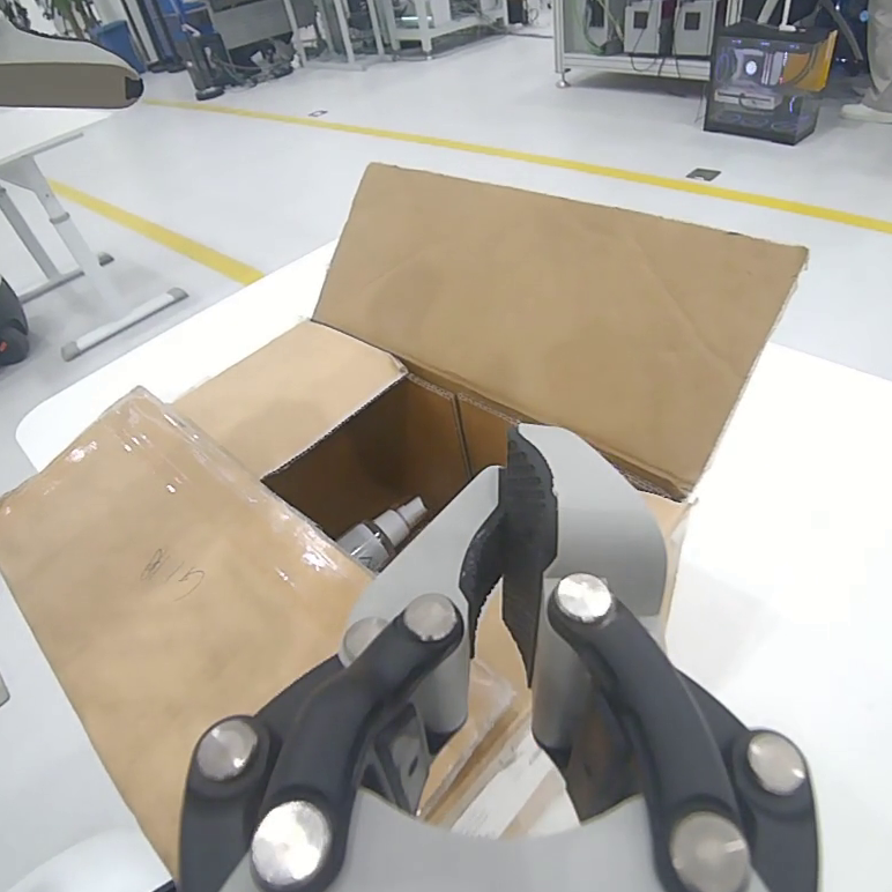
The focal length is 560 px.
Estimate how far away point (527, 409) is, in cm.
30.5
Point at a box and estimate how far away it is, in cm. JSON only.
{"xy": [177, 574], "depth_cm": 24.8}
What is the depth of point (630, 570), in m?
0.10
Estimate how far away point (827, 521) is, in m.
0.41
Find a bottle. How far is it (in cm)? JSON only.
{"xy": [372, 541], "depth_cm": 41.3}
